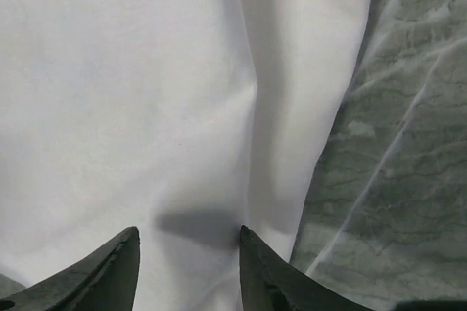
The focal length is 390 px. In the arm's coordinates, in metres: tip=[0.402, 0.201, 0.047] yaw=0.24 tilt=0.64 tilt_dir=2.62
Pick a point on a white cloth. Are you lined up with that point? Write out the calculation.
White cloth: at (72, 100)
Spot straight below the gripper: (213, 212)
Error right in the picture ≈ -0.075 m
Error up in the picture ≈ 0.041 m
Picture right, in the arm's axes = (cos(yaw), sin(yaw)) = (cos(0.24), sin(0.24)) = (0.971, 0.238)
Picture up, in the arm's axes = (-sin(yaw), cos(yaw)) = (-0.238, 0.971)
Move = error right · picture right + error up · picture up = -0.075 · (0.971, 0.238) + 0.041 · (-0.238, 0.971) = (-0.083, 0.022) m
Goal = tip + move = (0.402, 0.201) + (-0.083, 0.022) = (0.319, 0.223) m
Distance to move = √((-0.083)² + 0.022²) = 0.086 m
Lined up (within 0.02 m)? 0.086 ≥ 0.02, so no
